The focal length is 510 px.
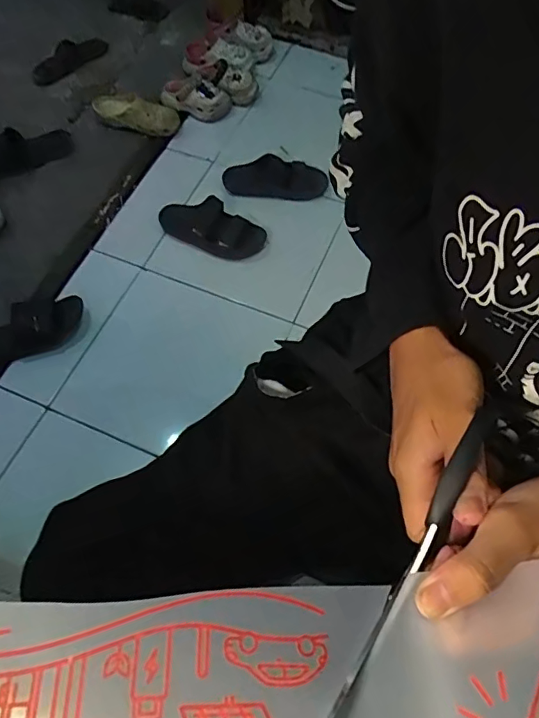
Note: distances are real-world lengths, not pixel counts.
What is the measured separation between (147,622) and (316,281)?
1.05 metres

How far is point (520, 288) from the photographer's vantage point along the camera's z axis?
0.822 feet

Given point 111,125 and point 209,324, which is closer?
point 209,324

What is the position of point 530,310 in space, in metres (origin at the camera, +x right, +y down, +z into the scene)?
(0.134, -0.025, 0.259)

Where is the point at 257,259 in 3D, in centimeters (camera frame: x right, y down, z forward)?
(-3.0, -25.4, 129.2)

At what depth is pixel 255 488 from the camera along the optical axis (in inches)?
16.91

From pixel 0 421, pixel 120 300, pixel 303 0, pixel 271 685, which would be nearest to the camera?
pixel 271 685

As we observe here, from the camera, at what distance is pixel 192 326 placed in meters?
1.34

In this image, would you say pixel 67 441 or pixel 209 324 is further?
pixel 209 324

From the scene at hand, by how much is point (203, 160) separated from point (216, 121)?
0.548 ft

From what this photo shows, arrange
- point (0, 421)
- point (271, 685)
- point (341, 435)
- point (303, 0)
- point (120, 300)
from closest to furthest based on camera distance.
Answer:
point (271, 685)
point (341, 435)
point (0, 421)
point (120, 300)
point (303, 0)

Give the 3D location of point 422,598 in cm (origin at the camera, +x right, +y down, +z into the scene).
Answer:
(6.8, 10.6, 22.4)

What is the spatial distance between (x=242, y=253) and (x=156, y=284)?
22.7 centimetres

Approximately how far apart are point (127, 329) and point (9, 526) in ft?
1.66

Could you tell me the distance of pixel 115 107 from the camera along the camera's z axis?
4.902 feet

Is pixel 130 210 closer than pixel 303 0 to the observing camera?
Yes

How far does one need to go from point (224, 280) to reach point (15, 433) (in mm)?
598

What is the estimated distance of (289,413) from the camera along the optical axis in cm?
41.7

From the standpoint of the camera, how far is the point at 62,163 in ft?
4.42

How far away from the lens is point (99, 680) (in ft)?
0.72

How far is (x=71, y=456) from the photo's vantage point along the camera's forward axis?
1.14 metres

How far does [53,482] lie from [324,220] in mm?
931

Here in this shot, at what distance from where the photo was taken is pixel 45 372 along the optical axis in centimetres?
114.5
